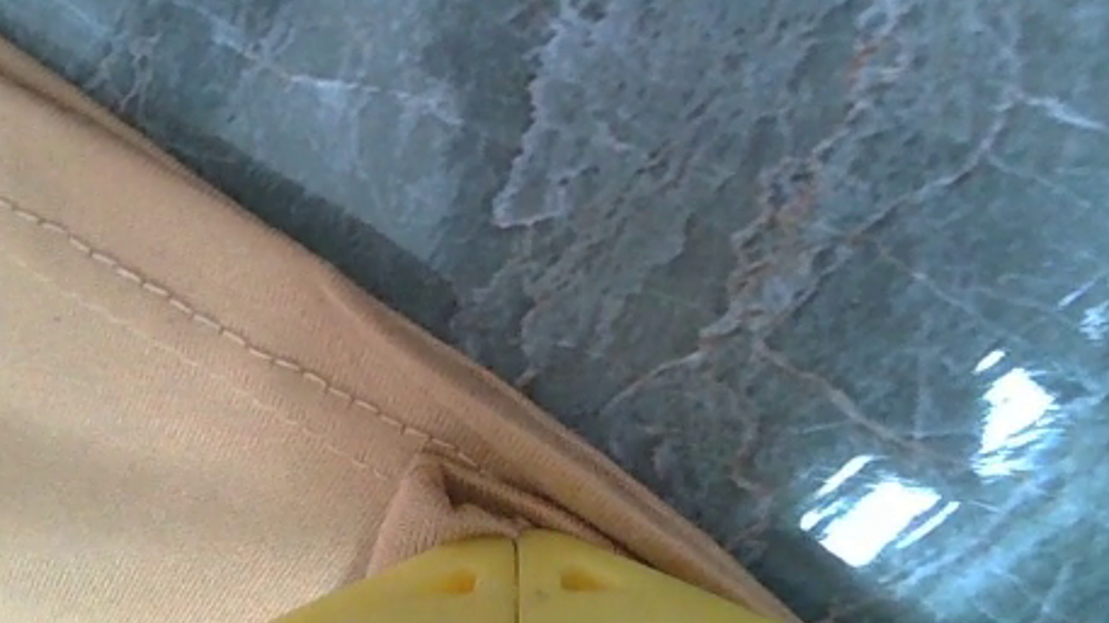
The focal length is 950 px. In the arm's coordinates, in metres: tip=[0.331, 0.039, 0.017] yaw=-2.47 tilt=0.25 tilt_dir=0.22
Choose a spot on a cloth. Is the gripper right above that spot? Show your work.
Cloth: pixel (71, 425)
Where the gripper would land: (531, 560)
Gap right in the image ≈ -0.048 m
Gap up in the image ≈ 0.012 m
Image right, in the arm's axes = (cos(yaw), sin(yaw)) = (cos(-2.47), sin(-2.47)) = (-0.783, -0.622)
Image up, in the arm's axes = (-sin(yaw), cos(yaw)) = (0.622, -0.783)
Move = gap right × image right + gap up × image up = -0.048 × (-0.783, -0.622) + 0.012 × (0.622, -0.783) = (0.045, 0.020) m
New position = tip + move = (0.331, 0.039) + (0.045, 0.020) = (0.376, 0.059) m
Distance to move = √(0.045² + 0.020²) = 0.049 m
Lined up (within 0.02 m)? 0.049 ≥ 0.02, so no
